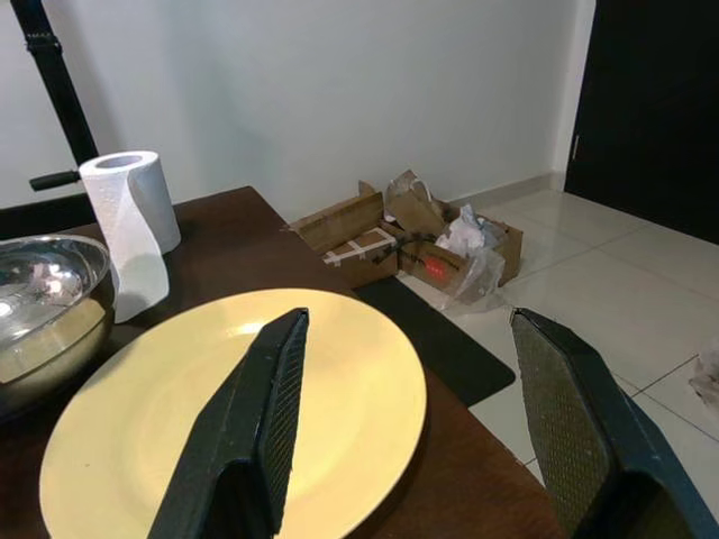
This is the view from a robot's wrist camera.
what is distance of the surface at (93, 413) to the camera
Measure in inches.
Roughly 10.0in from the viewpoint.
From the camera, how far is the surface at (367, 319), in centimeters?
It's roughly 29.8cm from the lens.
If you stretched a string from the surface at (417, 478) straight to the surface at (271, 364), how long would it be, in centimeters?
Approximately 15.6cm.
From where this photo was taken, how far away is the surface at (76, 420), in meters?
0.248m, roughly.
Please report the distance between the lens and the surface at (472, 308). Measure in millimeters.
That's 1424mm.
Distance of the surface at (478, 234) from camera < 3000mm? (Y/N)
Y
